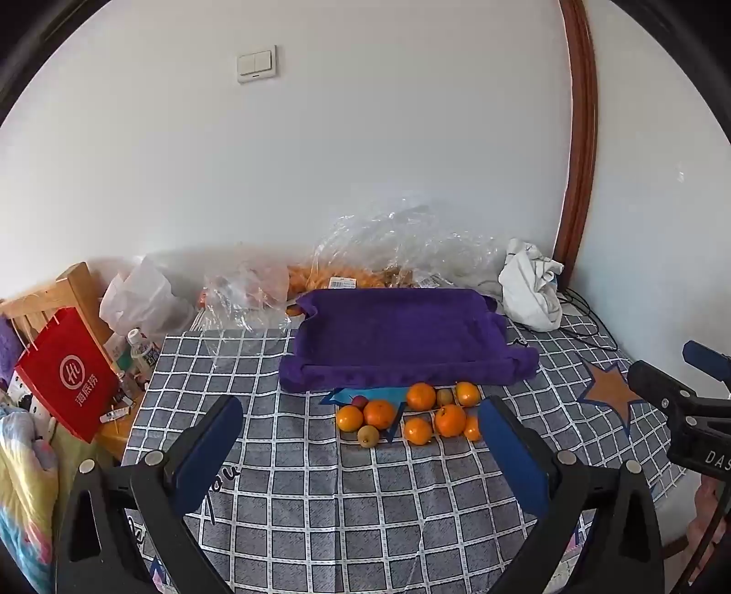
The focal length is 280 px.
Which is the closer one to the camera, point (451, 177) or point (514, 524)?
point (514, 524)

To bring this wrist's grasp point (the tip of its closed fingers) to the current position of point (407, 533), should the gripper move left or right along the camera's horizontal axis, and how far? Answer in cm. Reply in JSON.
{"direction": "right", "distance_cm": 4.9}

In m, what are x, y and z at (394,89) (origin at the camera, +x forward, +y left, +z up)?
(0.444, -0.070, 0.478)

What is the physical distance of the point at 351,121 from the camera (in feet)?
1.584

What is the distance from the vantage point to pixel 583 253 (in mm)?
591

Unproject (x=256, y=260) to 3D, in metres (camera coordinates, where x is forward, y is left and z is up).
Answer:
(0.568, 0.226, 0.123)

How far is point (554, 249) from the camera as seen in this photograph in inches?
26.49

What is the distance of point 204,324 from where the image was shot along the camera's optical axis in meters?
0.455

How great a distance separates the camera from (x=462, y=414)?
320 millimetres

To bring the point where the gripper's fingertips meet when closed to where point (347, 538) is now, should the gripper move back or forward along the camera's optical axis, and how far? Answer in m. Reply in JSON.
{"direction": "forward", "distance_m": 0.095}

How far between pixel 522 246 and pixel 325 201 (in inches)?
20.19

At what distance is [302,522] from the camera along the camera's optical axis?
0.783 ft

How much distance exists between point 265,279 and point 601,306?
826 millimetres

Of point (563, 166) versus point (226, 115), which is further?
point (563, 166)

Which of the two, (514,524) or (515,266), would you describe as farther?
(515,266)

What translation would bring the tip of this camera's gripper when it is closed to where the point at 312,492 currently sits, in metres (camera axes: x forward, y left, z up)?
(0.136, 0.054, -0.160)

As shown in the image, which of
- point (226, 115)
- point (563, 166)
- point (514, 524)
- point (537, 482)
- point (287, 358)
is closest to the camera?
point (537, 482)

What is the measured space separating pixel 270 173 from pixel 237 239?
0.175 meters

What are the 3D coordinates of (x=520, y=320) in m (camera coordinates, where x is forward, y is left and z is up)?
(0.480, -0.307, -0.005)

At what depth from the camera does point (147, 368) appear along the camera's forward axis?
453 millimetres

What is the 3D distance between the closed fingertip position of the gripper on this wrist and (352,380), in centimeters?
26.0

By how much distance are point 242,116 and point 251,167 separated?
0.403ft

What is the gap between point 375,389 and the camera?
39.3 cm

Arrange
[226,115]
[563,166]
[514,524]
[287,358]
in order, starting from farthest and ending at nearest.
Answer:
[563,166], [226,115], [287,358], [514,524]

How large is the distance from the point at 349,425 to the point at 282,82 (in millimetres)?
643

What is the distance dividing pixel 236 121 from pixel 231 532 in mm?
709

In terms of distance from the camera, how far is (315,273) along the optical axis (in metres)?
0.585
